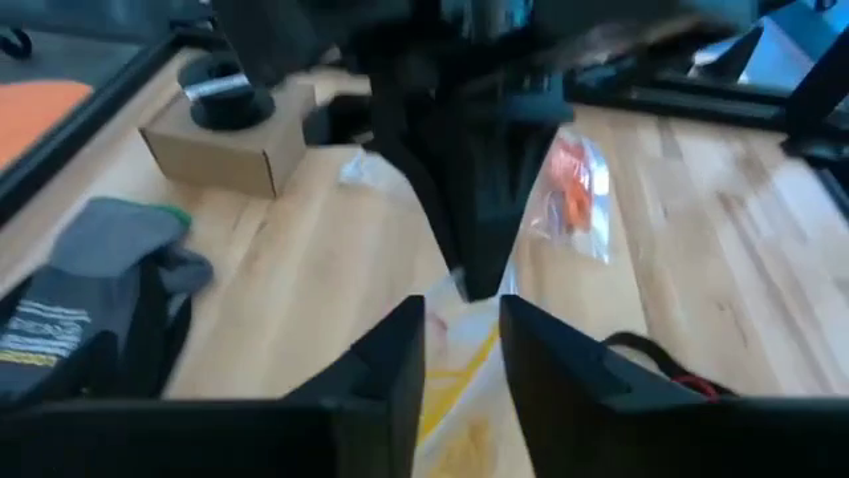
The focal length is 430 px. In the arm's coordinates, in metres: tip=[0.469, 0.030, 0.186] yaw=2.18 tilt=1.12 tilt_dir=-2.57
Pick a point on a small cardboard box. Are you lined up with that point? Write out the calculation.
Small cardboard box: at (220, 140)
Going straight down, the gripper lands: below the picture
Error right in the picture ≈ -0.166 m
Error up in the picture ≈ 0.228 m
Picture right, in the arm's axes = (cos(yaw), sin(yaw)) = (cos(2.18), sin(2.18)) = (-0.572, 0.820)
Picture up, in the arm's axes = (-sin(yaw), cos(yaw)) = (-0.820, -0.572)
Move = error right × picture right + error up × picture up = -0.166 × (-0.572, 0.820) + 0.228 × (-0.820, -0.572) = (-0.092, -0.267) m
New position = tip + move = (0.469, 0.030) + (-0.092, -0.267) = (0.377, -0.237) m
Distance to move = √((-0.092)² + (-0.267)²) = 0.282 m
Lined up (within 0.02 m)? 0.282 ≥ 0.02, so no
